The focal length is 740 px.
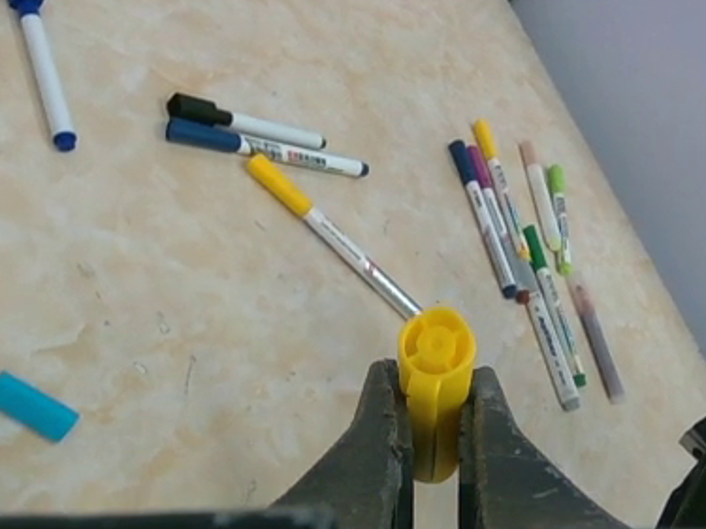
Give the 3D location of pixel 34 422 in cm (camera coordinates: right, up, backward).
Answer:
(-11.1, -5.6, -27.0)

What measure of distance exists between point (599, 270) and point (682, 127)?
0.246m

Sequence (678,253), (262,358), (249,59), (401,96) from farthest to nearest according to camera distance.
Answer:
(678,253), (401,96), (249,59), (262,358)

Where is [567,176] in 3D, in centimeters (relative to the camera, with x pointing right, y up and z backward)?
(21.8, 9.0, -73.3)

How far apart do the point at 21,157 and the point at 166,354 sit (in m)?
0.104

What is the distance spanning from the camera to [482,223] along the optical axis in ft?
1.815

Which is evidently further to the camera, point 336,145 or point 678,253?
point 678,253

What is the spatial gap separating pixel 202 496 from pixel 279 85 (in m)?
0.274

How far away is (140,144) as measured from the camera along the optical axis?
0.379 metres

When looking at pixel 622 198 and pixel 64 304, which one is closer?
pixel 64 304

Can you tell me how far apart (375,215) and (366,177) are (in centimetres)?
3.1

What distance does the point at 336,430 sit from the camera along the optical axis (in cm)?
36.4

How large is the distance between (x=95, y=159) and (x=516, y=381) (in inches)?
11.54

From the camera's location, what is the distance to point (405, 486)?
0.291ft

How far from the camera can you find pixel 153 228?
0.356 metres

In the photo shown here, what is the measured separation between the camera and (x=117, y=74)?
1.286 ft

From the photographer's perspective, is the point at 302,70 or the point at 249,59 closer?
the point at 249,59

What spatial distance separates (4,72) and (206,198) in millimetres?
103

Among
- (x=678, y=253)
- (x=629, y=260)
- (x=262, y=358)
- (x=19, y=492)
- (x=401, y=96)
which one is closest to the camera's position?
(x=19, y=492)

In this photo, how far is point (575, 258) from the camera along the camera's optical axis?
25.33 inches

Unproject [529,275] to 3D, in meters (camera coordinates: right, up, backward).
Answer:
(0.135, -0.009, -0.551)

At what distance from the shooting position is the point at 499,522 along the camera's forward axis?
0.231ft

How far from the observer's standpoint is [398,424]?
0.357 ft
